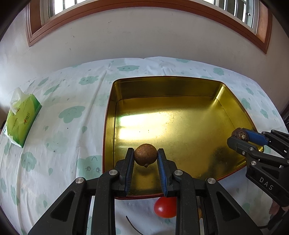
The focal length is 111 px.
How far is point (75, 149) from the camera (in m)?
0.151
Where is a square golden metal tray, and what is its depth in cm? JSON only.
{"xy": [180, 87], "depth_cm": 20.7}
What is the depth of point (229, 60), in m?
0.427
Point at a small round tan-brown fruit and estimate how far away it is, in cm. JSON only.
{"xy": [145, 154], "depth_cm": 10.7}
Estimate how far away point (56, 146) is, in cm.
15.0
